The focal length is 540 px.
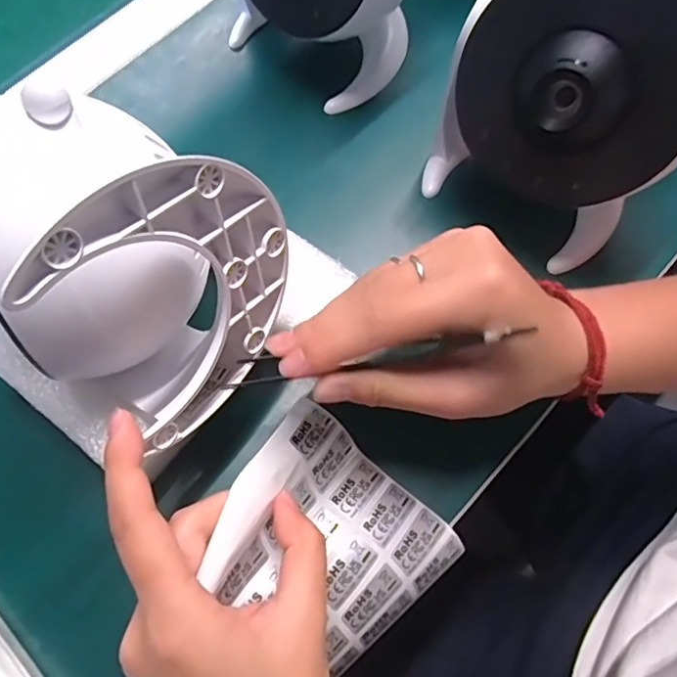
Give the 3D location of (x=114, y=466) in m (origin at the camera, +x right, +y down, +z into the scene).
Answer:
(-0.080, 0.046, 0.191)

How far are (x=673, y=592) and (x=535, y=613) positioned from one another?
0.12 m

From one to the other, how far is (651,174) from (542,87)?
0.208 ft

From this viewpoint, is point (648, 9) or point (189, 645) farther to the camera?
point (648, 9)

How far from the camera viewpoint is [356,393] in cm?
21.8

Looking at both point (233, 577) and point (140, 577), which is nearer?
point (140, 577)

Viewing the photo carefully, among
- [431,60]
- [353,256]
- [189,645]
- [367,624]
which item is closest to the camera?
[189,645]

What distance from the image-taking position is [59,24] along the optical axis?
1.271 feet

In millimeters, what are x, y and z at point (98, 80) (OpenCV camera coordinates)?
(-159, -170, 358)

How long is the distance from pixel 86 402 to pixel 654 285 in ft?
0.93

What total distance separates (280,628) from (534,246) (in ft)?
0.81

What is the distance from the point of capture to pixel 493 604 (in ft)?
1.50

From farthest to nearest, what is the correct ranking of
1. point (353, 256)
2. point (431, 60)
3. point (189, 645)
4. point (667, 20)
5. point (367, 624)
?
point (431, 60) > point (353, 256) > point (367, 624) > point (667, 20) > point (189, 645)

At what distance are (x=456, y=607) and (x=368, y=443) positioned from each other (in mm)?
271

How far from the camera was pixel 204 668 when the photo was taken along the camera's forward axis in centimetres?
17.3

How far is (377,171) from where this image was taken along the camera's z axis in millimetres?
341

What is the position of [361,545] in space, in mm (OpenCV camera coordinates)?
(10, 96, 250)

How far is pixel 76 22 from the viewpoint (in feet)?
1.28

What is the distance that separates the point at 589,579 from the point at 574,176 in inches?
12.80

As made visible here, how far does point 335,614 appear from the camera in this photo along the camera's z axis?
237mm

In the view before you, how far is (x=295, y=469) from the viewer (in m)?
0.24

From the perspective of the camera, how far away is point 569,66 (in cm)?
23.1

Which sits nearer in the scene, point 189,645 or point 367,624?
point 189,645
